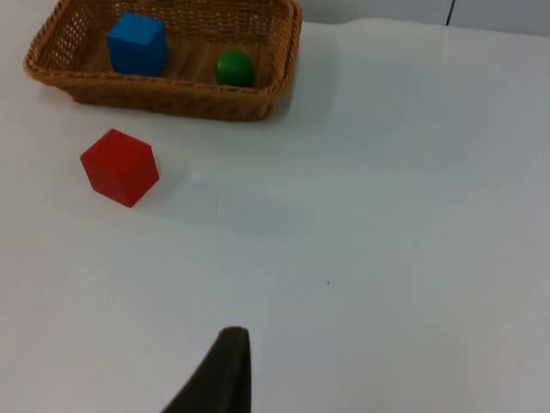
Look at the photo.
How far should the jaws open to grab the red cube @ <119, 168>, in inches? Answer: 2.6
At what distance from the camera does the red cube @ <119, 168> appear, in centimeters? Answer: 48.7
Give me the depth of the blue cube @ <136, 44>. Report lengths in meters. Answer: 0.592
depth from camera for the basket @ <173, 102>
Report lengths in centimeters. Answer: 58.4
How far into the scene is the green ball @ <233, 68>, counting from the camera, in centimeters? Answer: 59.1
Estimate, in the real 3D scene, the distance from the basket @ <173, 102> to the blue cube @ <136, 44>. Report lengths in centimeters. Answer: 7.9
